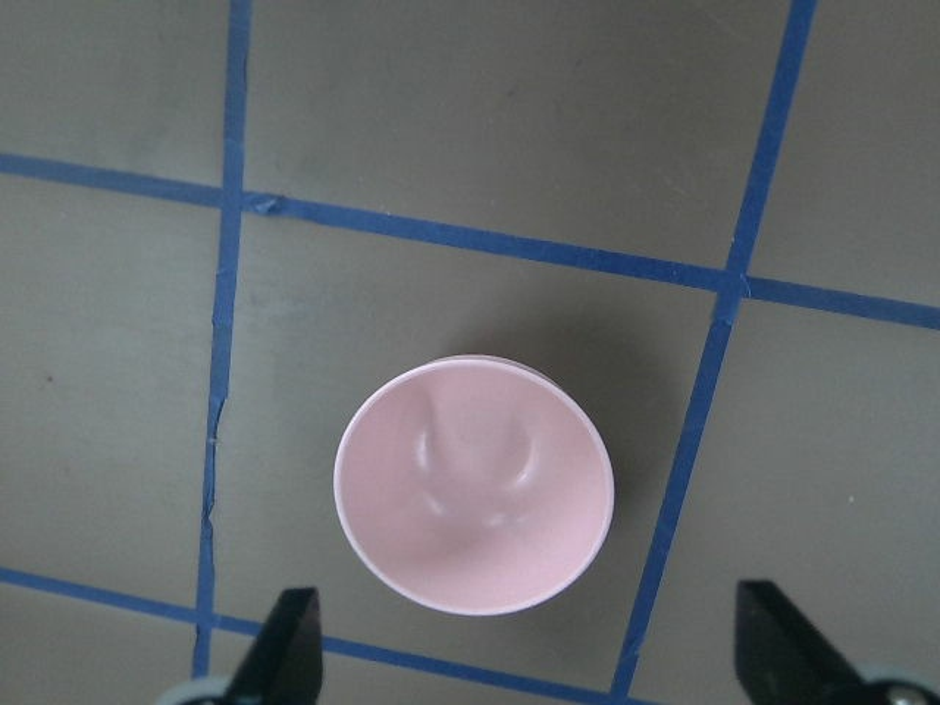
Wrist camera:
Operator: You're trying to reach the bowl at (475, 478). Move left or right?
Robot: Left.
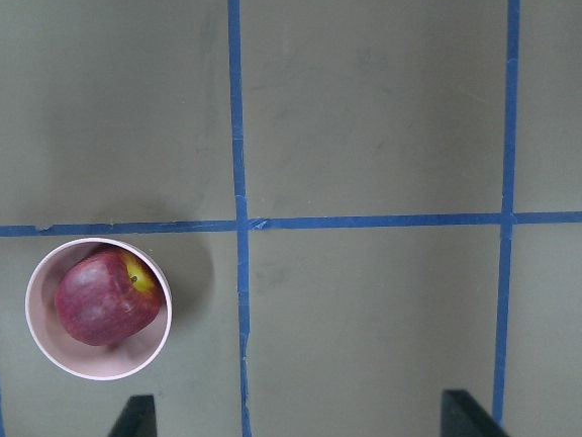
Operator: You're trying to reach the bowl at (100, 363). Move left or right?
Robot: Left.
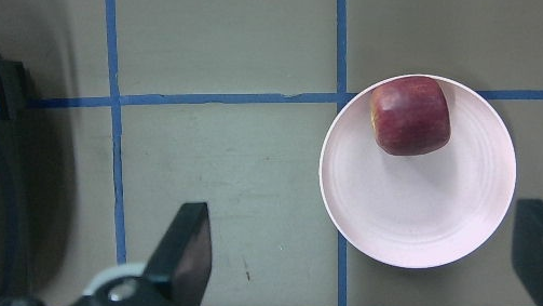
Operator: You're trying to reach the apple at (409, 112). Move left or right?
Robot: Right.
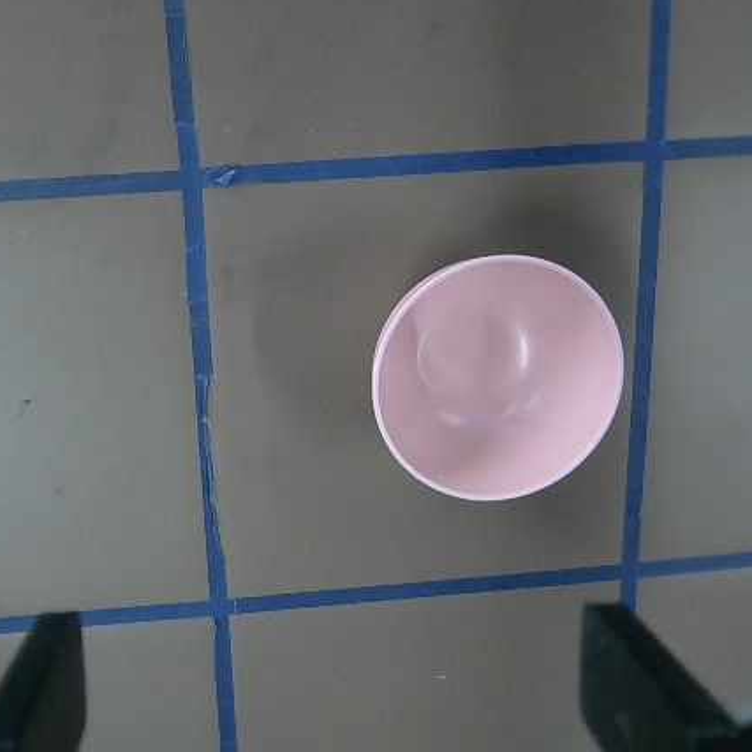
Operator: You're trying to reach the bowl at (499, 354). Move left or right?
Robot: Right.
